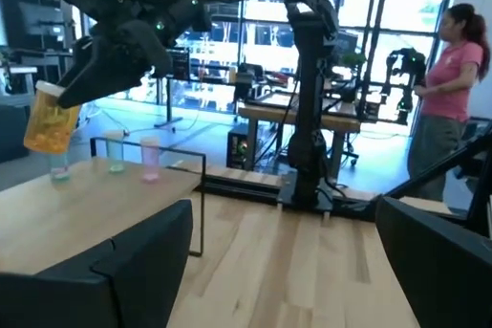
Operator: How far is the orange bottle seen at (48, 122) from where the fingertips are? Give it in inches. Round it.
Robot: 12 in
